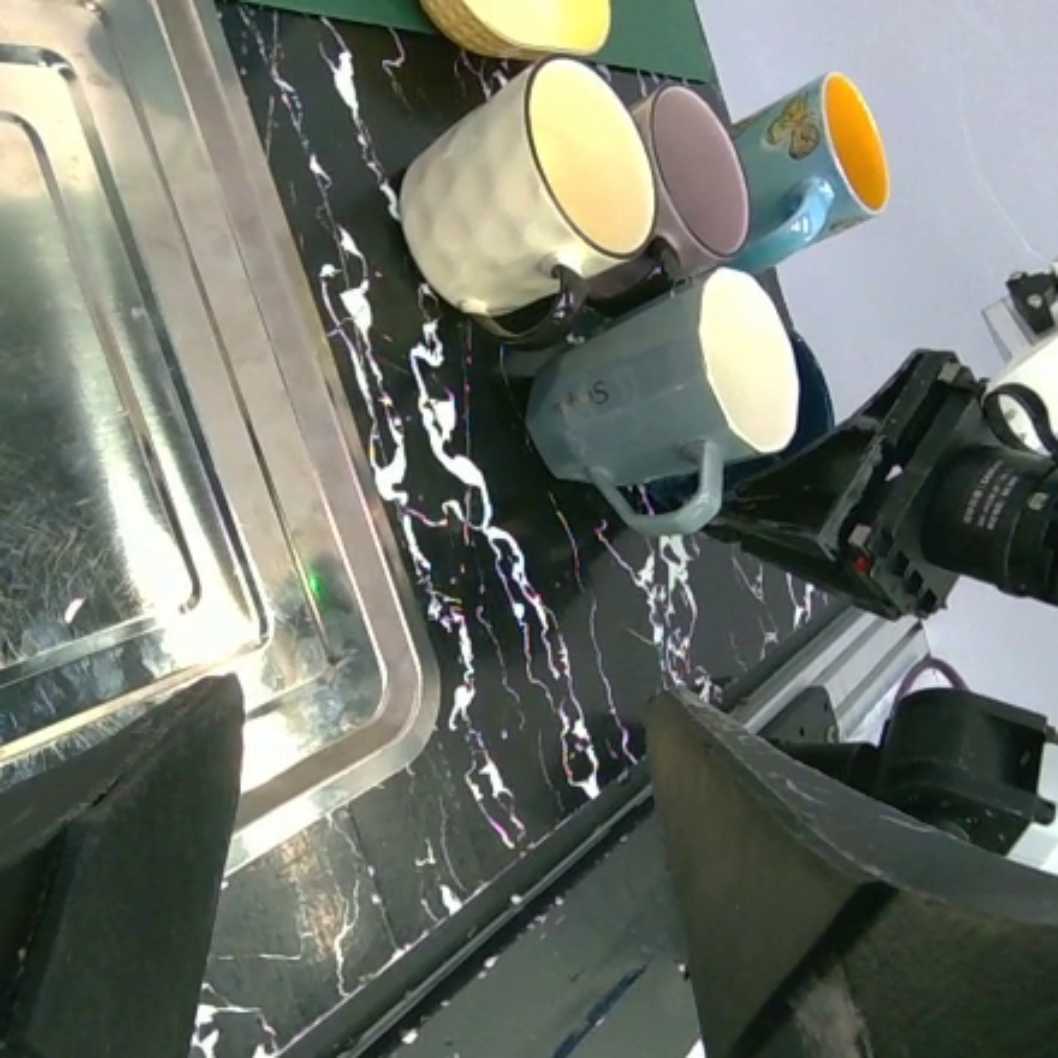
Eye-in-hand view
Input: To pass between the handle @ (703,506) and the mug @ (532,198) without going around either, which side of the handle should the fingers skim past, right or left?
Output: Left.
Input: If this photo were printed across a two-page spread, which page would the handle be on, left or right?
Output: Right.
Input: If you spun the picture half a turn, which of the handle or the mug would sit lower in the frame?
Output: The mug.
